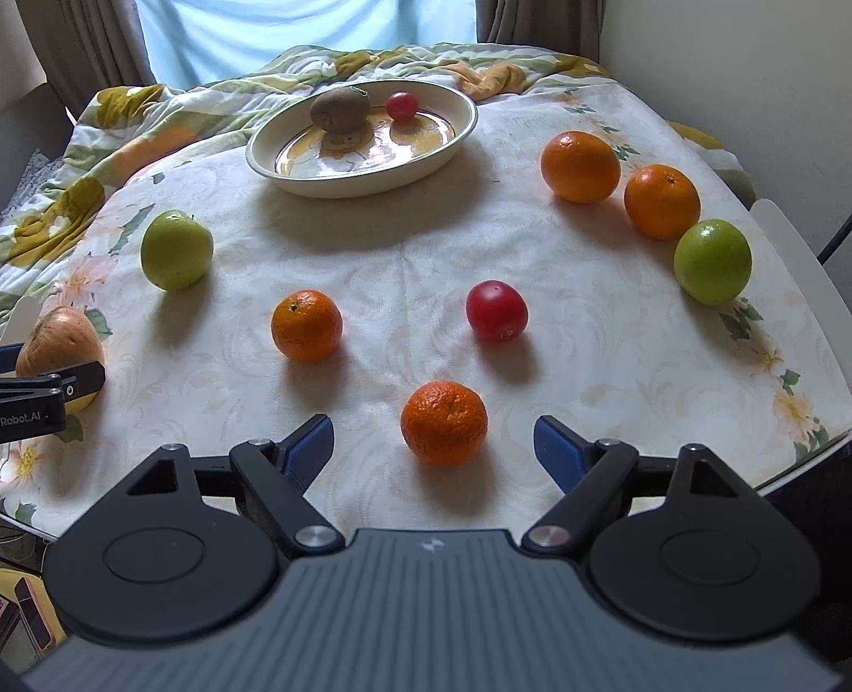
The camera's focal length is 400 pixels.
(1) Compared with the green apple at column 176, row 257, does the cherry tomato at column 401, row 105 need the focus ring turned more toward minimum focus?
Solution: no
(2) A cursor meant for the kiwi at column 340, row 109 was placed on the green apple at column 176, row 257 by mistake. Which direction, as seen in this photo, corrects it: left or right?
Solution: right
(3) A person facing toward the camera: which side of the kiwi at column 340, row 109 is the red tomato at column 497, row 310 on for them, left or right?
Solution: left
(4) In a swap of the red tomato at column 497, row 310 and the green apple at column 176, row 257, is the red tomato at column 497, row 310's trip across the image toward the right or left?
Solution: left
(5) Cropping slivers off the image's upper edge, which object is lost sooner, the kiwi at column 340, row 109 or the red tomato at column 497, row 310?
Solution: the kiwi
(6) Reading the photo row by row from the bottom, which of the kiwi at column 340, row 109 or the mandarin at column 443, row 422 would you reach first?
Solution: the mandarin
